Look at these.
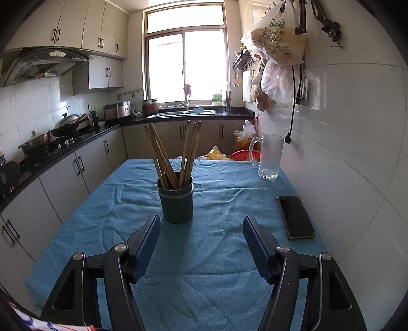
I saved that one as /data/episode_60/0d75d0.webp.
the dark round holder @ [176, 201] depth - 0.3m
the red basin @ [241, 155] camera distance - 1.1m
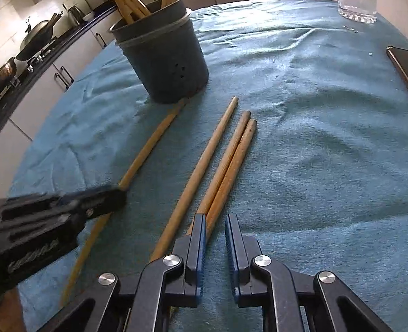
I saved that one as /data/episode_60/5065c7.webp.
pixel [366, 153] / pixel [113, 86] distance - 0.3m
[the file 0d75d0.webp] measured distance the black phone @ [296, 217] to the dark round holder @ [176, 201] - 0.3m
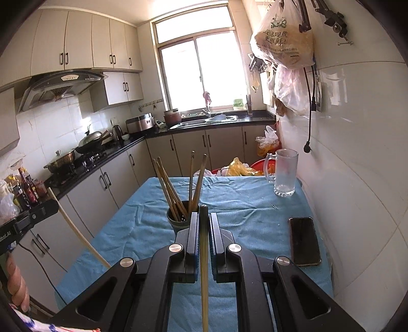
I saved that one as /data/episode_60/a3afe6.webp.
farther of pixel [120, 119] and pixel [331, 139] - Pixel [120, 119]
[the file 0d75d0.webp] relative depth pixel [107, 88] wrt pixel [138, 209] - 1.1m
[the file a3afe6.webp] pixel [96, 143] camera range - 1.2m
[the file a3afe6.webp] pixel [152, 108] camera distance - 2.1m
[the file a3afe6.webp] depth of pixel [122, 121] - 2.0m
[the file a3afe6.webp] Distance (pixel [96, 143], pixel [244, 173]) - 1.3m
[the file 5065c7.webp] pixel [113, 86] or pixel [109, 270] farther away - Pixel [113, 86]
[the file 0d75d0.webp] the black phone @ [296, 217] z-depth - 0.3m
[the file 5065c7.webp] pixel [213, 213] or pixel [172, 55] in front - Pixel [213, 213]
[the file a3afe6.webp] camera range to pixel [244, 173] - 1.0m
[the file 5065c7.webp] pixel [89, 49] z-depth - 1.0m
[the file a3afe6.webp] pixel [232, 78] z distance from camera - 1.7m
